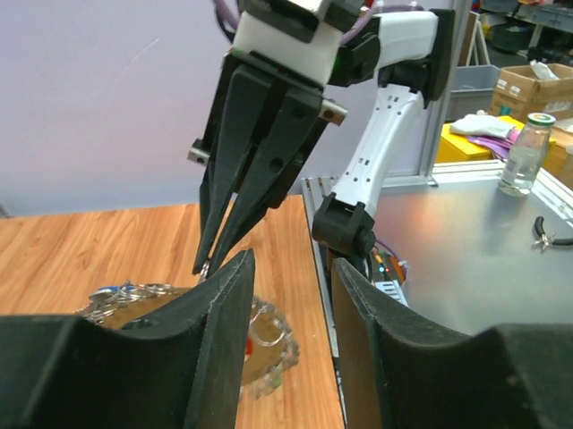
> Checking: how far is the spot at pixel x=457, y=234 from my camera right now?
671 mm
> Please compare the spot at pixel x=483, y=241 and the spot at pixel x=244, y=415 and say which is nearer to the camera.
The spot at pixel x=244, y=415
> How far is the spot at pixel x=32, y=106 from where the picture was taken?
690 mm
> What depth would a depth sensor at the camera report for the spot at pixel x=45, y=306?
568 mm
